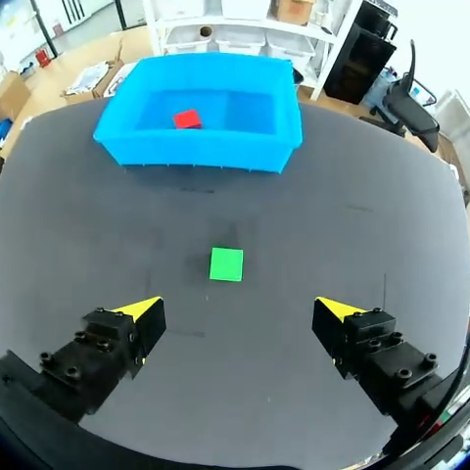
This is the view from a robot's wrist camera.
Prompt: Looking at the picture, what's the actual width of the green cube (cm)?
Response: 3.0 centimeters.

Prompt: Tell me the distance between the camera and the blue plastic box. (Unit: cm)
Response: 20.0 centimeters.

